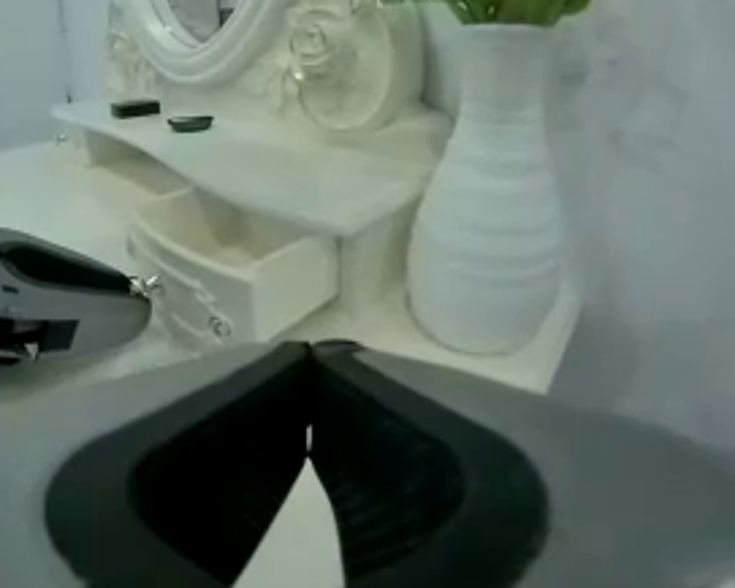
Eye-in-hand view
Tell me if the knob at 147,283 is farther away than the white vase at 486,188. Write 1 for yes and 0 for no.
1
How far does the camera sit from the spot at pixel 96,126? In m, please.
0.47 metres
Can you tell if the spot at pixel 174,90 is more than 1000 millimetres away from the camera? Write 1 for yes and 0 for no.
0
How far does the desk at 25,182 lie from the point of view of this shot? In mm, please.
505 millimetres
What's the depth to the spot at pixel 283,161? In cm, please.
34 centimetres
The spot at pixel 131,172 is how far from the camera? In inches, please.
22 inches
